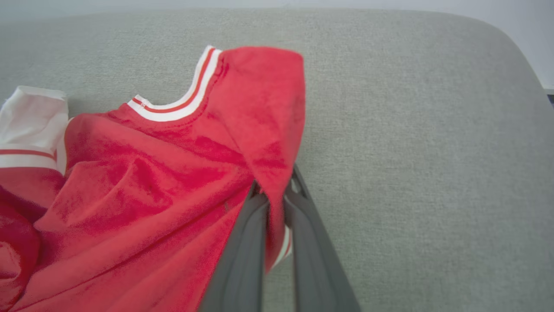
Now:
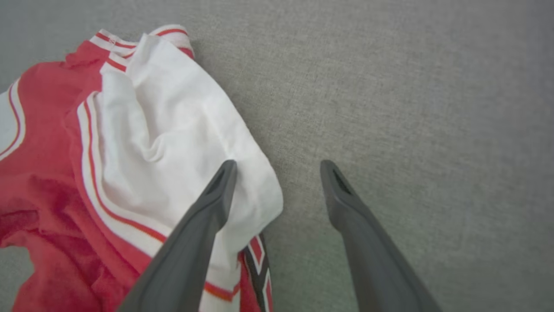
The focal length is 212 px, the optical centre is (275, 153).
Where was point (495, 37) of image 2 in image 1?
[290, 44]
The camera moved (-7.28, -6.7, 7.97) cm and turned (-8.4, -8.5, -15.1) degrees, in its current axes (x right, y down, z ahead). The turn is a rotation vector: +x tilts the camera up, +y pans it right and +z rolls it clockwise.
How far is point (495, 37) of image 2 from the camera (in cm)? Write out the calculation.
Match in image 1: (290, 44)
Lens distortion: too large to triangulate
Depth ≈ 14.8 cm
